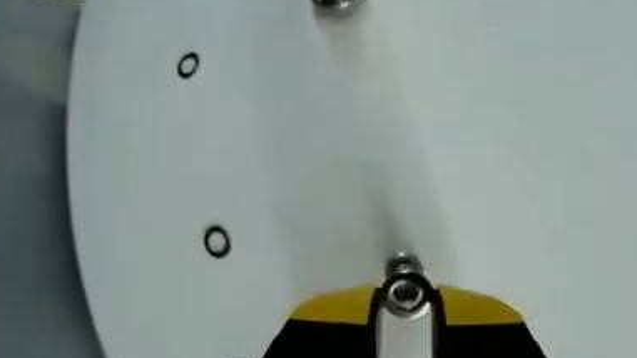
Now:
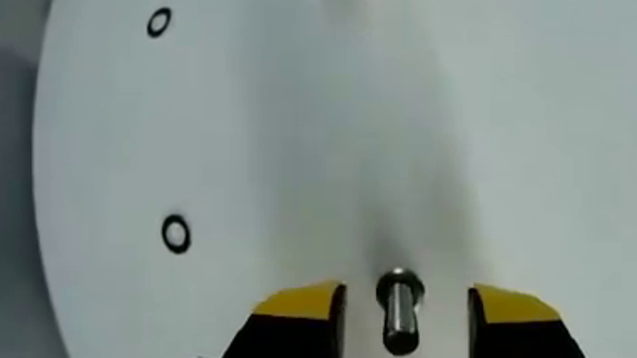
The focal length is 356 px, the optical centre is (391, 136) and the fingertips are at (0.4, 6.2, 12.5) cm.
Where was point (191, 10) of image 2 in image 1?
[212, 51]
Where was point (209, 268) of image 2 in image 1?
[247, 270]
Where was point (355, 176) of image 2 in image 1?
[360, 191]
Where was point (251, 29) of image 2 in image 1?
[269, 71]
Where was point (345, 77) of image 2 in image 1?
[351, 111]
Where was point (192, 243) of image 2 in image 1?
[231, 249]
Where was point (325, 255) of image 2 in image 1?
[343, 259]
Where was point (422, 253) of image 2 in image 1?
[422, 255]
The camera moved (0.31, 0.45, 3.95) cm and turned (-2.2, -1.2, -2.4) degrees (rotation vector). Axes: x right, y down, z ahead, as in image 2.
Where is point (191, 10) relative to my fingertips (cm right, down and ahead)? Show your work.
Same point in image 1: (212, 51)
Lens distortion: too large to triangulate
Depth ≈ 16.4 cm
Right of the camera ≈ -10.9 cm
Down from the camera ≈ -6.9 cm
Offset = (right, down, depth) − fingertips = (-10.9, -6.9, 16.4) − (0.4, 6.2, 12.5) = (-11.3, -13.1, 3.9) cm
Is that point where the fingertips would close? no
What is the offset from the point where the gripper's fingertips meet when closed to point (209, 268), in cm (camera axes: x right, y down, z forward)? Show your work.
Same point in image 1: (247, 270)
Lens distortion: too large to triangulate
Depth ≈ 13.9 cm
Right of the camera ≈ -8.3 cm
Down from the camera ≈ 6.0 cm
Offset = (right, down, depth) − fingertips = (-8.3, 6.0, 13.9) − (0.4, 6.2, 12.5) = (-8.7, -0.2, 1.4) cm
Is that point where the fingertips would close? no
